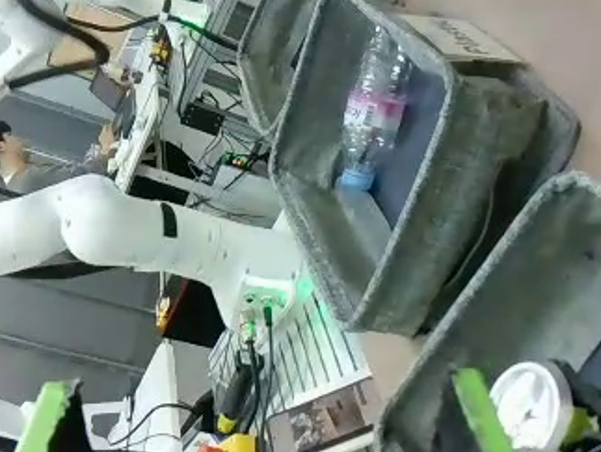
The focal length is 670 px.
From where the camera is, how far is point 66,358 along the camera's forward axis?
424.4cm

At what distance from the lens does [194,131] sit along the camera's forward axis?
9.106 feet

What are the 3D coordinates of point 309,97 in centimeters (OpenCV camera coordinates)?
(1.1, -13.5, 69.9)

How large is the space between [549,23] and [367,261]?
0.268 metres

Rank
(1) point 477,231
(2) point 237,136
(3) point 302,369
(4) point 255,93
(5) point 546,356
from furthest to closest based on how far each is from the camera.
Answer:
(2) point 237,136 > (3) point 302,369 > (4) point 255,93 > (1) point 477,231 > (5) point 546,356

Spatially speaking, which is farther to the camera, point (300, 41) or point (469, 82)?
point (300, 41)

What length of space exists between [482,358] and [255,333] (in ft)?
2.356

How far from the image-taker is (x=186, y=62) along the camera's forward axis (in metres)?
2.392

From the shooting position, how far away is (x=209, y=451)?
1026 millimetres

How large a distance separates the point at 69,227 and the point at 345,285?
53.3cm

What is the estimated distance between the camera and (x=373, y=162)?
68.0cm

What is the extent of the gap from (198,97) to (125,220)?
1669 millimetres

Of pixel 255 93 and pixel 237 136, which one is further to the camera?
pixel 237 136

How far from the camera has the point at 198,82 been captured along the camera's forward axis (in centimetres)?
242.8

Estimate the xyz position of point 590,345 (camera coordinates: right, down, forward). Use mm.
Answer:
(178, 73, 381)

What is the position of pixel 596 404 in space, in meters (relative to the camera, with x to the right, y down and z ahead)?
(0.139, 0.084, 0.287)

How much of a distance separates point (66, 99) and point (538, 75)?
559.1 cm

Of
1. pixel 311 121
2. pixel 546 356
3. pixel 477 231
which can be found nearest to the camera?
pixel 546 356

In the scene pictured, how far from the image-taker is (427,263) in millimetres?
471

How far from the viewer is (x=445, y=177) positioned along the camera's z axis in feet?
1.438

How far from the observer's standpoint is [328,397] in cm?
81.3

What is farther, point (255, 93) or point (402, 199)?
point (255, 93)

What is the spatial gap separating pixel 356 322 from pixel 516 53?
0.859 feet
